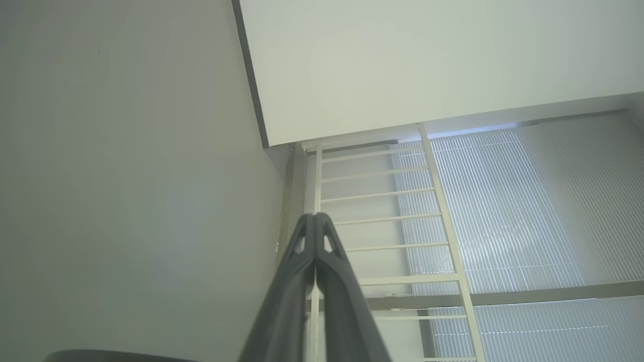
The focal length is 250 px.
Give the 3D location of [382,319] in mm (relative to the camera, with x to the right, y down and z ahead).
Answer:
(246, 577, 986)

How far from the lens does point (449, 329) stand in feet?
3.03

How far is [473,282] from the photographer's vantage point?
99.8cm

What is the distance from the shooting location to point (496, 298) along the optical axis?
37.79 inches

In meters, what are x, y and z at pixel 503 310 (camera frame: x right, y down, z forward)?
(0.720, 0.529, 0.943)

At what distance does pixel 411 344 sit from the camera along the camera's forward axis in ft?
3.06

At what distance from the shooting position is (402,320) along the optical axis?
97.3 centimetres

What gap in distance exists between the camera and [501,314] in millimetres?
940

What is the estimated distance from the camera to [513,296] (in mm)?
947

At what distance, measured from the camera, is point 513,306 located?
939mm

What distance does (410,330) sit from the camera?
0.95 meters
